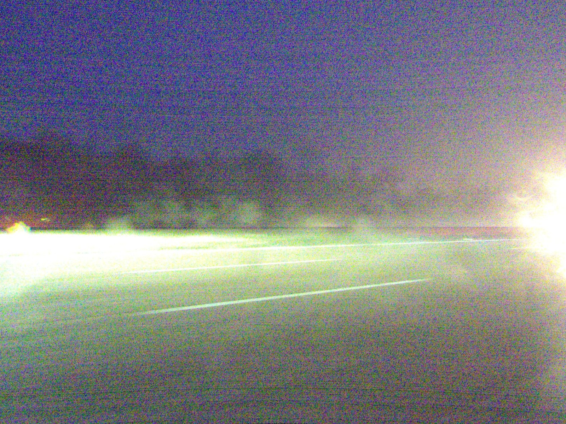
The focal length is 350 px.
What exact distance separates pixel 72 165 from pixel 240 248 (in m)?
29.6

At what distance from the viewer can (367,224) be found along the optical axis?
19468mm

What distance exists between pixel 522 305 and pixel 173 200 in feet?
129

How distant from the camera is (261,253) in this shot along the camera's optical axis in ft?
40.0

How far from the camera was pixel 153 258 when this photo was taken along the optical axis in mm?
10379

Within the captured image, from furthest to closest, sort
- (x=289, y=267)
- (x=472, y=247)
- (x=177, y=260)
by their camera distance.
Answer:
(x=472, y=247) > (x=177, y=260) > (x=289, y=267)

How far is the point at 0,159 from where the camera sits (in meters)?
20.6

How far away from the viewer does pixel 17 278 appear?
285 inches

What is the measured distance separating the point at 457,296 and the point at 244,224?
13.2 metres

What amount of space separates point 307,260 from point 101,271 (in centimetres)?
573

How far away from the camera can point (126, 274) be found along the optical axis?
7852mm

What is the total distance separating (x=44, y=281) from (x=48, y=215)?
17.8 m

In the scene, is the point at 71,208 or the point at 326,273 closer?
the point at 326,273

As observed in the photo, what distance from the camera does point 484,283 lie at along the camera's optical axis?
7.64m

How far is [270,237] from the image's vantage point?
52.8 feet

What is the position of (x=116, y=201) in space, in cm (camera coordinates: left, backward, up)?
(1792, -3715, 113)

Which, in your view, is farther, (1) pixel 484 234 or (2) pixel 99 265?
(1) pixel 484 234

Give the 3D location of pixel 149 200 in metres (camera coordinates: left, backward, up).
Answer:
(15.15, -39.31, 1.29)

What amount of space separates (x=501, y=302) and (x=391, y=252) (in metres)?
7.27

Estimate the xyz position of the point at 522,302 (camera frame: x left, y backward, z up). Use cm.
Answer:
(-419, -613, -153)

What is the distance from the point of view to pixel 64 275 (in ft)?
25.4

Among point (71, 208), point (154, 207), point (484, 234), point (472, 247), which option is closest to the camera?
point (472, 247)

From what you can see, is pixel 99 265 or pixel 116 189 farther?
pixel 116 189
